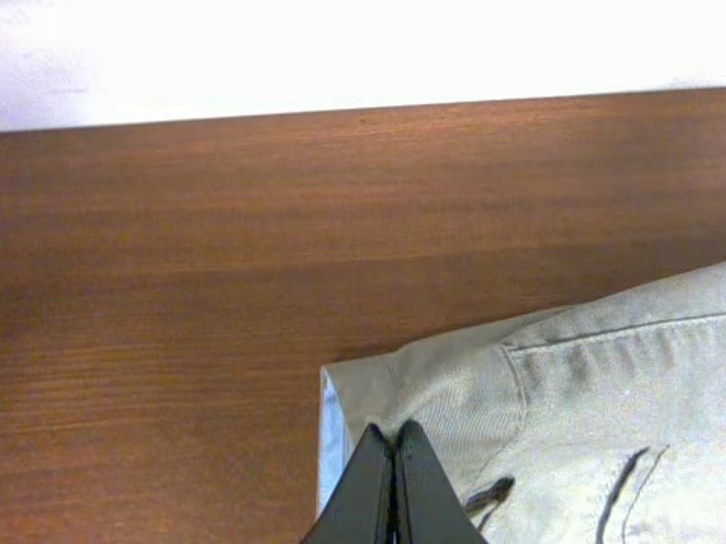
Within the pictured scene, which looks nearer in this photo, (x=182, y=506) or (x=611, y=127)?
(x=182, y=506)

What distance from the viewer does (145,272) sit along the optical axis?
0.383 meters

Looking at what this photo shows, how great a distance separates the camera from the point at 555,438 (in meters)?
0.277

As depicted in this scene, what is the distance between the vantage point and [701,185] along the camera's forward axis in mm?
375

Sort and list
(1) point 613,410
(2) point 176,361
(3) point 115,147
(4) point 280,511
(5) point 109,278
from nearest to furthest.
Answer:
(1) point 613,410 < (4) point 280,511 < (2) point 176,361 < (5) point 109,278 < (3) point 115,147

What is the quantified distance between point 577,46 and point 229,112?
296 mm

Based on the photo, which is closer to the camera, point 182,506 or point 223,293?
point 182,506

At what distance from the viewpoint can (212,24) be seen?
1.178ft

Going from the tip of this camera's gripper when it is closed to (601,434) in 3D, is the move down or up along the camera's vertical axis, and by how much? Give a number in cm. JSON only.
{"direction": "down", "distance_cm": 6.2}

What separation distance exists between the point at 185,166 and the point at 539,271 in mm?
301

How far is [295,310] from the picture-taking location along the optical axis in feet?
1.174

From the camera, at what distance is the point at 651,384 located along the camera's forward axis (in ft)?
0.917

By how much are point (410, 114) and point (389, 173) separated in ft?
0.215

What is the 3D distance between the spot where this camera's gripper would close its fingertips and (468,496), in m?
0.213

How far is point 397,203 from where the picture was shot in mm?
390

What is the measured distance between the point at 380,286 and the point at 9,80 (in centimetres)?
33.1

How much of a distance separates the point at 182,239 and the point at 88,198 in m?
0.095

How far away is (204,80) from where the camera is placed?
1.331ft

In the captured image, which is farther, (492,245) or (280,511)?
(492,245)

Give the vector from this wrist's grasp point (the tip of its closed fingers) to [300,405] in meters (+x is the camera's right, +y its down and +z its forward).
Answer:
(-0.047, 0.054, 0.233)

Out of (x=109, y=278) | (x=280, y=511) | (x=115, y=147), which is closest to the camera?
(x=280, y=511)

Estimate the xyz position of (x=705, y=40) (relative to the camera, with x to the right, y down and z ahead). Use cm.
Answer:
(27.9, -18.9, 37.6)

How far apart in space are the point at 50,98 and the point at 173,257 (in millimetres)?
174

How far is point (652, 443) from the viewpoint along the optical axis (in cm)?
28.1

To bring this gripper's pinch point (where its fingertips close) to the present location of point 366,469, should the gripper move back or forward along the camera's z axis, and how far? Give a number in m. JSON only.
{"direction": "back", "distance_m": 0.022}

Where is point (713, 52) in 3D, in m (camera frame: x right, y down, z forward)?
(0.293, -0.185, 0.386)

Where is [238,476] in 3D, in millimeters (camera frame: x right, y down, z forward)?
(-77, 128, 312)
